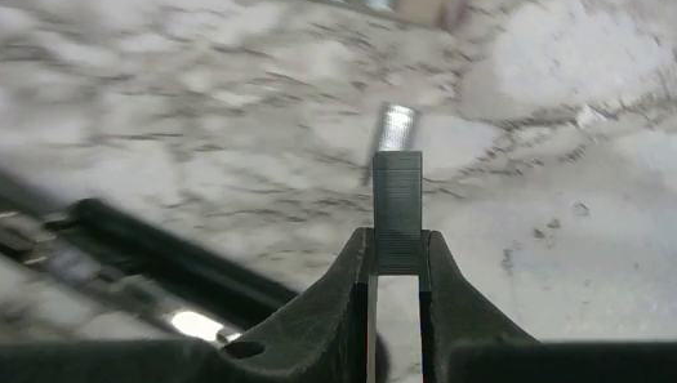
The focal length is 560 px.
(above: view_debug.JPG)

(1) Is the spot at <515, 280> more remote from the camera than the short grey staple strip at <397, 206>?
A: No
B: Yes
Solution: B
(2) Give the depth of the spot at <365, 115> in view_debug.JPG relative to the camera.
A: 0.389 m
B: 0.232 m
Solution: B
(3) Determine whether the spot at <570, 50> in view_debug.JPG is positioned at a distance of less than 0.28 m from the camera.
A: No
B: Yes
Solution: B
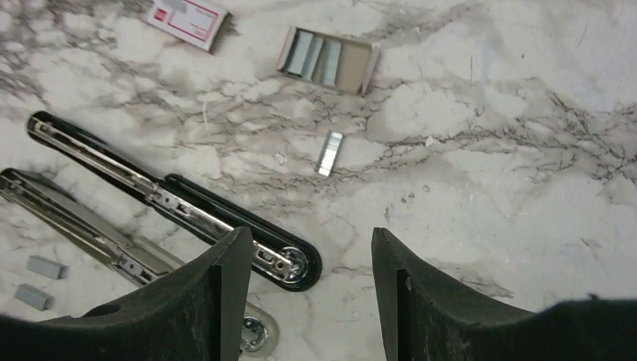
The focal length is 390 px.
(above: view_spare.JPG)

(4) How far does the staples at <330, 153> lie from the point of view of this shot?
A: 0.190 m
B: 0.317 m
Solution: B
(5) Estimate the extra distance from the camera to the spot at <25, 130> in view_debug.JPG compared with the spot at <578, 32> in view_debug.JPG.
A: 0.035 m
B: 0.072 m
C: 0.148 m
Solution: B
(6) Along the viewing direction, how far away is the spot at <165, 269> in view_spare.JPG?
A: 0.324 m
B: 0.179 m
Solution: A
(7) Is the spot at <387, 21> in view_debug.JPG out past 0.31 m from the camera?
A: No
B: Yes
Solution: A
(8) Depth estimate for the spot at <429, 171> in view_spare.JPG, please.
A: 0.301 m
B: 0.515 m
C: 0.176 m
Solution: A
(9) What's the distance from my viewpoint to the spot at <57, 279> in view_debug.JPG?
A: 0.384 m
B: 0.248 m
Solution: B
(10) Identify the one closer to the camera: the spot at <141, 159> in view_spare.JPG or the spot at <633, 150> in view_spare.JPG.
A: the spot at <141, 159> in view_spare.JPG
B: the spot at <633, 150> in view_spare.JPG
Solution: B
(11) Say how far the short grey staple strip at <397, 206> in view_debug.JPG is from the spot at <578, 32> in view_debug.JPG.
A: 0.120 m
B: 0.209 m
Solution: A
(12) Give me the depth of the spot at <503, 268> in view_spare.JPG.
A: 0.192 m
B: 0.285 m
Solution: B
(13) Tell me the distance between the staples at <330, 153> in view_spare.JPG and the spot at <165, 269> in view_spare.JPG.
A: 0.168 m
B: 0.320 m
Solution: A
